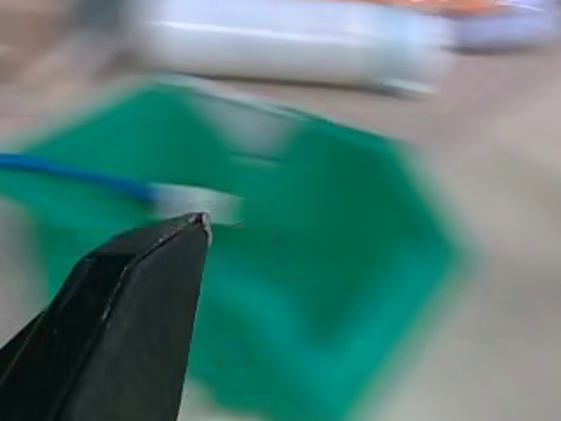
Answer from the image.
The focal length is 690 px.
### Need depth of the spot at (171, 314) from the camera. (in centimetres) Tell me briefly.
The spot at (171, 314) has a depth from the camera of 8.9cm.

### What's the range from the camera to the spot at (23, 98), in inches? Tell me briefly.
The spot at (23, 98) lies at roughly 17.7in from the camera.

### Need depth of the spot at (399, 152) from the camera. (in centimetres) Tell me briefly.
In camera coordinates, the spot at (399, 152) has a depth of 28.9cm.

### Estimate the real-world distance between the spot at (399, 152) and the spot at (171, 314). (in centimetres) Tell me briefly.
As the crow flies, the spot at (399, 152) to the spot at (171, 314) is 21.3cm.

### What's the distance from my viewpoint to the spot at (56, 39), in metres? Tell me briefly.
From the viewpoint of this photo, the spot at (56, 39) is 0.449m away.

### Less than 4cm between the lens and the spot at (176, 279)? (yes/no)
No

